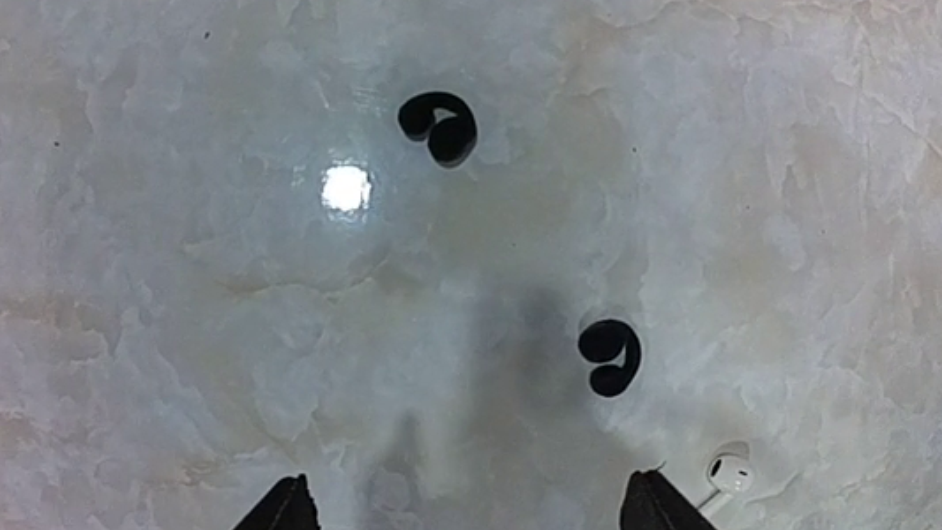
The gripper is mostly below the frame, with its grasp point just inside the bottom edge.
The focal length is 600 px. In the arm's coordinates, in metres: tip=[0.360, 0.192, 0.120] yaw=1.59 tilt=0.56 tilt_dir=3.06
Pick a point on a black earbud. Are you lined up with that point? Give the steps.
Black earbud: at (453, 133)
Going straight down, the gripper lands at: (448, 388)
Offset right in the image ≈ 0.004 m
Offset up in the image ≈ 0.089 m
Image right, in the arm's axes = (cos(yaw), sin(yaw)) = (cos(1.59), sin(1.59)) = (-0.019, 1.000)
Image up, in the arm's axes = (-sin(yaw), cos(yaw)) = (-1.000, -0.019)
Move = offset right * image right + offset up * image up = 0.004 * (-0.019, 1.000) + 0.089 * (-1.000, -0.019) = (-0.089, 0.002) m
Goal = tip + move = (0.360, 0.192) + (-0.089, 0.002) = (0.271, 0.194) m
Length of the move = sqrt((-0.089)^2 + 0.002^2) = 0.089 m
Lined up (within 0.02 m)? 0.089 >= 0.02, so no
